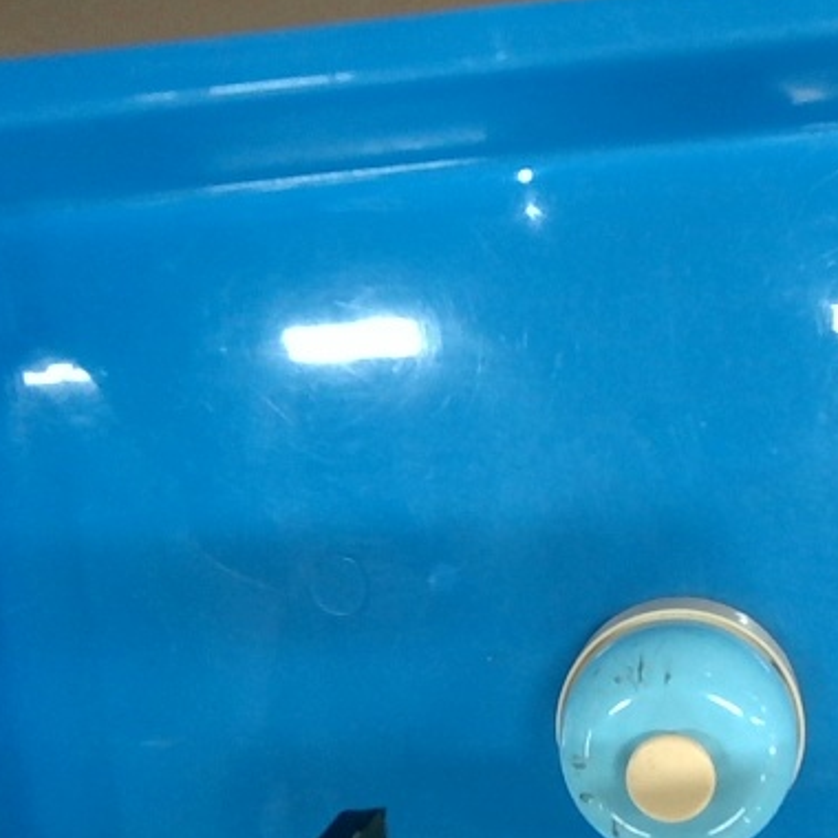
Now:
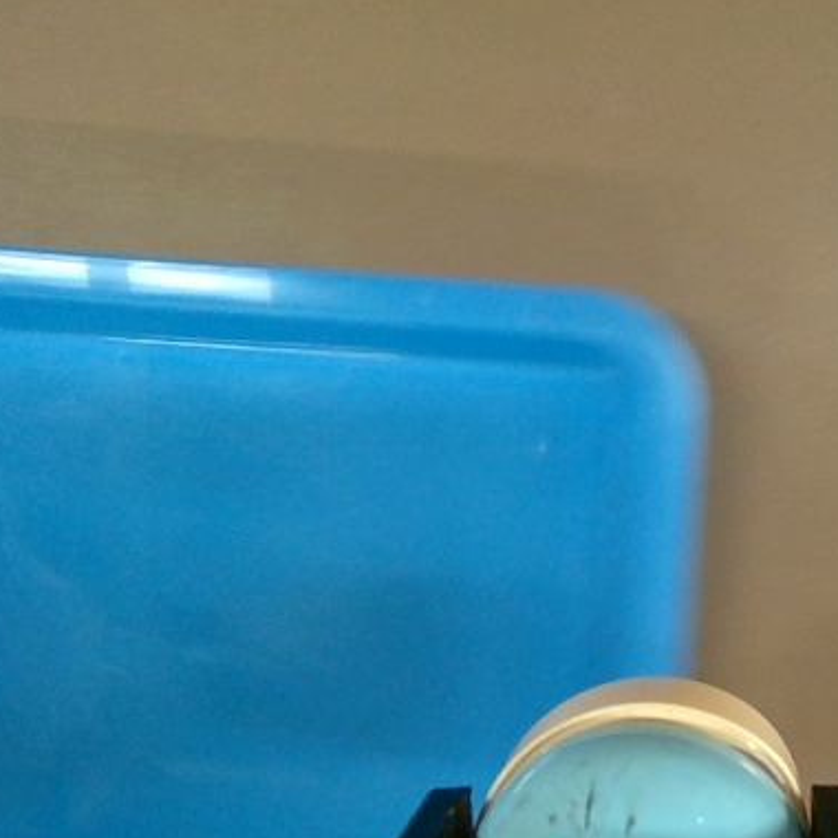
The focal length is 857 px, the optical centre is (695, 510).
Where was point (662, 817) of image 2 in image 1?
moved
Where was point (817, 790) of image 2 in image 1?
on the gripper
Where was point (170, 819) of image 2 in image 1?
[424, 808]
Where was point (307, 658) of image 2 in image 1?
[577, 569]
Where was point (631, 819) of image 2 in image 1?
moved
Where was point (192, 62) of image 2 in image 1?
out of view
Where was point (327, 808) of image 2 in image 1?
hidden
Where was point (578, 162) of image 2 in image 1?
out of view
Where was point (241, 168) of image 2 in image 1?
out of view
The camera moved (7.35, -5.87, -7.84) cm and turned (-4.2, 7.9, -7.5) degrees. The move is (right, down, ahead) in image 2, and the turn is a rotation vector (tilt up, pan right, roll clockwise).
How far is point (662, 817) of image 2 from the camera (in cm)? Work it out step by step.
Same point in image 1: it moved, so can't triangulate
Depth ≈ 12.7 cm
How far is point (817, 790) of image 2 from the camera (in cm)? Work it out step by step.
Same point in image 1: it moves with the camera, so can't triangulate
Depth ≈ 15.1 cm
